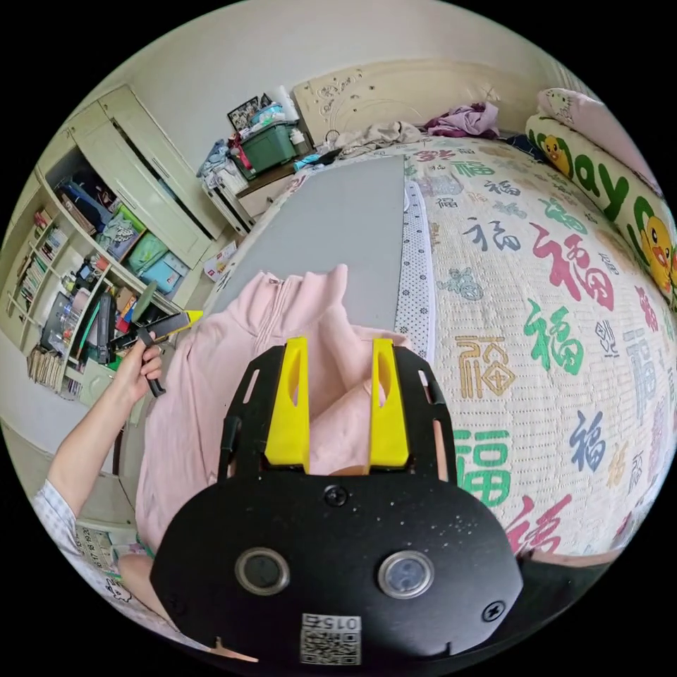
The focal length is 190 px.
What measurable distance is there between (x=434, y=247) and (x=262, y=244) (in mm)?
489

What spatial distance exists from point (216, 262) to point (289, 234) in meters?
1.464

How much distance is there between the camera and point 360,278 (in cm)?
33.0

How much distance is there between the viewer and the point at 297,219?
55.1 centimetres

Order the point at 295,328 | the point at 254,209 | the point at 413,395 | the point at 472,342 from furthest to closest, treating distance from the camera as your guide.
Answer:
the point at 254,209 > the point at 295,328 > the point at 472,342 > the point at 413,395

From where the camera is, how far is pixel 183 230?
154.5cm

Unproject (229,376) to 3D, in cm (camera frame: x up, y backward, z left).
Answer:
(-6.3, -31.2, 18.9)

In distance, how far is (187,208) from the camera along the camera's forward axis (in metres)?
1.489

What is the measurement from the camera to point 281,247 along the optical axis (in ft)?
1.591

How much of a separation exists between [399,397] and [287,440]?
1.88 inches

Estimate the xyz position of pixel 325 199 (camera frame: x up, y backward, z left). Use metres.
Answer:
(0.473, -0.562, 0.039)

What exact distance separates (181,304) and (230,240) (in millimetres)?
976

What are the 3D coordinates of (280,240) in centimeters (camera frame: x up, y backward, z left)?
(28.7, -51.0, 16.3)

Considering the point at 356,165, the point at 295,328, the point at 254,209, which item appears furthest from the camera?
the point at 254,209

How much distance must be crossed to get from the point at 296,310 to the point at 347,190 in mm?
517

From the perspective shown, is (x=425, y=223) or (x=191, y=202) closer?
(x=425, y=223)

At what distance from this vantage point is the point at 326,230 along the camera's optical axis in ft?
1.473

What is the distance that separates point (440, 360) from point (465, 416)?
0.075 meters

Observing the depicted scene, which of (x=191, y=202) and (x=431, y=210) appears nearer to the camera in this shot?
(x=431, y=210)

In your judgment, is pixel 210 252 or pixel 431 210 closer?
pixel 431 210

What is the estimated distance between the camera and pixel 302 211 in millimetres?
571

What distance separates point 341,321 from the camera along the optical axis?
0.250 meters

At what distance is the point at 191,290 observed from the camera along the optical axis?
1.808 meters
